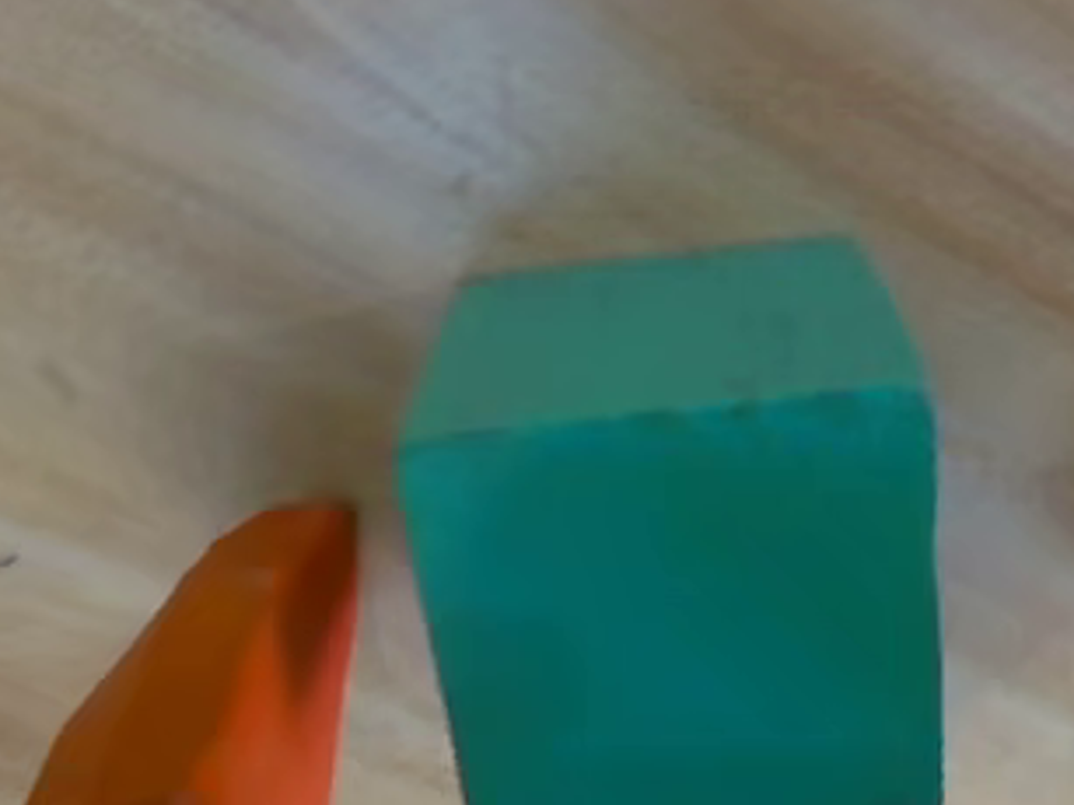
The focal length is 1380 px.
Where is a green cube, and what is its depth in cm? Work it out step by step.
Position in the image: (673, 540)
Edge pixels: (418, 578), (937, 522)
Size in the image = sqrt((937 - 418)^2 + (578 - 522)^2) = 522 px
Real size ≈ 3.9 cm
Distance = focal length * real size / size in the image = 1380 * 3.9 / 522 = 10.3 cm
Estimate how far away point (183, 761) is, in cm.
10.0
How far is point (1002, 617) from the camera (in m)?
0.154
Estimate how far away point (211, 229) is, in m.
0.135
